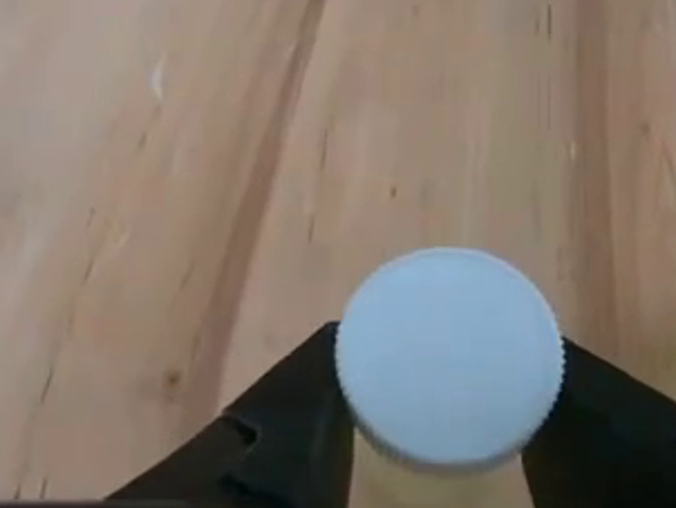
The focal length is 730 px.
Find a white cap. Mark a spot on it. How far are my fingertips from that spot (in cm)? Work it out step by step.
Where the fingertips would meet: at (447, 350), depth ≈ 10.9 cm
White cap: at (451, 341), depth ≈ 8.4 cm
Forward = object depth - fingertip depth = 8.4 - 10.9 = -2.5 cm
Right of the fingertips ≈ -0.2 cm
Down from the fingertips ≈ -0.5 cm
Distance = √(forward² + right² + down²) = √((-2.5)² + (-0.2)² + (-0.5)²) = 2.6 cm
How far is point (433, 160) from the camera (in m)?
0.167
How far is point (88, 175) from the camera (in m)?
0.164
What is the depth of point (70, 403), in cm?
14.1
